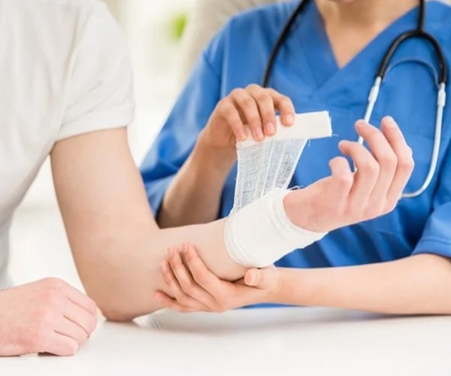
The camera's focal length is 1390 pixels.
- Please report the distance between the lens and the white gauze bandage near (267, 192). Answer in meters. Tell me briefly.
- It's roughly 1.62 m from the lens.
